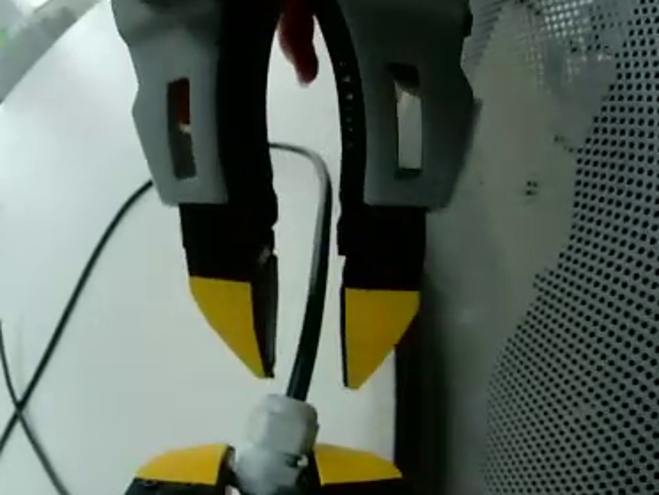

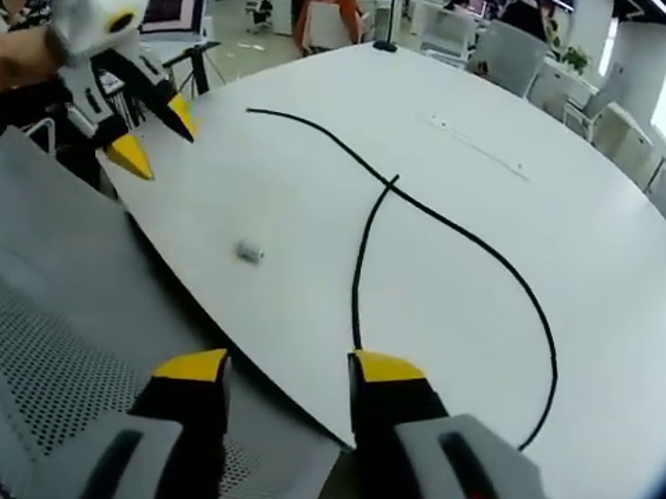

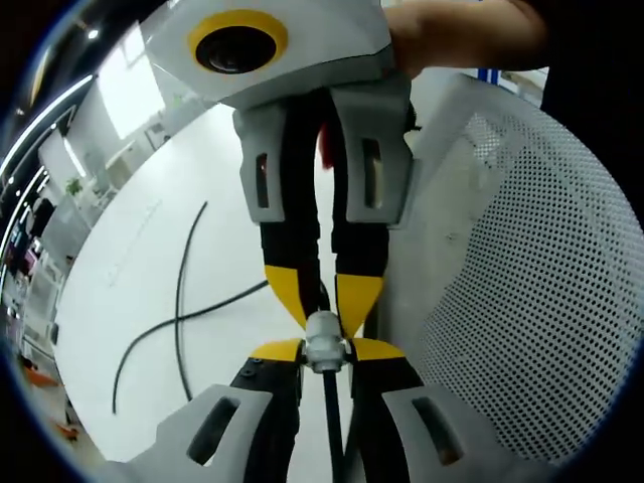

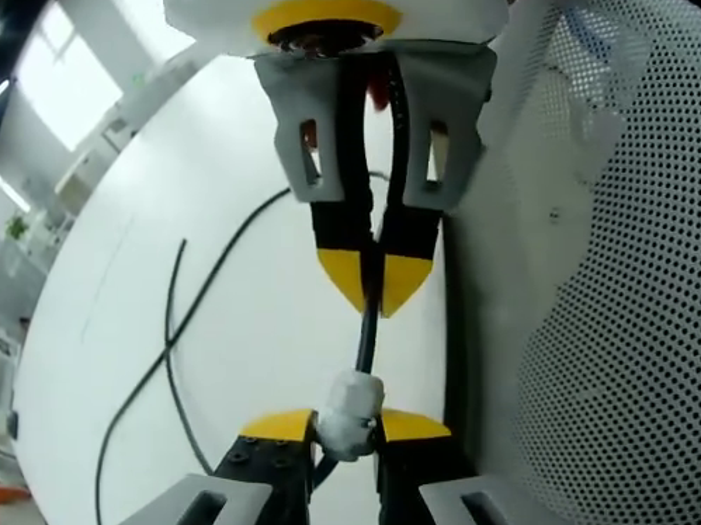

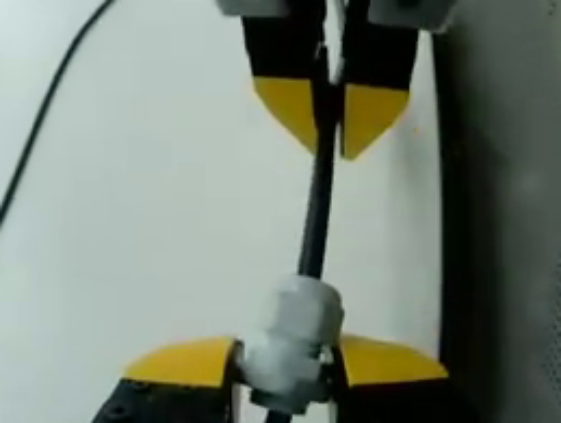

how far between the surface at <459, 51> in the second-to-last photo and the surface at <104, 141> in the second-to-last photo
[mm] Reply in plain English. Just about 3566 mm.
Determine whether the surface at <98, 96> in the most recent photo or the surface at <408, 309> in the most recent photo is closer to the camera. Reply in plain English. Pretty sure it's the surface at <408, 309> in the most recent photo.
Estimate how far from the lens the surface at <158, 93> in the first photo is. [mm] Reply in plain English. It's 79 mm away.
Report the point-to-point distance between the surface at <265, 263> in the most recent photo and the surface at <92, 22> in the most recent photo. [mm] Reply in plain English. I'd say 279 mm.
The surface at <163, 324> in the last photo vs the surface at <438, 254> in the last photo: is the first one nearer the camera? no
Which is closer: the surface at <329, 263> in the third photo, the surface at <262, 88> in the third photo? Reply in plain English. The surface at <262, 88> in the third photo is closer.
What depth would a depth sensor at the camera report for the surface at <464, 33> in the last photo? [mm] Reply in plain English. I'd say 228 mm.
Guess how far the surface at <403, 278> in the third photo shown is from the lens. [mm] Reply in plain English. 244 mm or so.
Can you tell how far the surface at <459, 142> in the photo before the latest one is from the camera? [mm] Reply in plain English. The camera is 85 mm from the surface at <459, 142> in the photo before the latest one.
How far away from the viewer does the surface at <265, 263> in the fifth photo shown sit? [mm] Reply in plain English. I'd estimate 227 mm.
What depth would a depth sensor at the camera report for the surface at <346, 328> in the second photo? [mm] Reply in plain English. Looks like 298 mm.
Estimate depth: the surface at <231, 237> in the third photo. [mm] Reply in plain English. Approximately 333 mm.
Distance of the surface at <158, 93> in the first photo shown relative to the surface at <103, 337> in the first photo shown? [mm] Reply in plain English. roughly 239 mm
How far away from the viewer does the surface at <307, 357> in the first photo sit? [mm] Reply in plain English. Its depth is about 117 mm.
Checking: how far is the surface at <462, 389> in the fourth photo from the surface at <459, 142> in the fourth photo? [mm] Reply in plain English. I'd say 164 mm.
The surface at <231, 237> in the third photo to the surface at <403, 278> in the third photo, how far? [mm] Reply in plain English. It's about 271 mm.
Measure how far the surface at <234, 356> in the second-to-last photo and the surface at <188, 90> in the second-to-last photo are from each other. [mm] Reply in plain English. Around 1339 mm.
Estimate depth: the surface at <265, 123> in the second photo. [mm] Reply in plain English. It's roughly 517 mm from the lens.
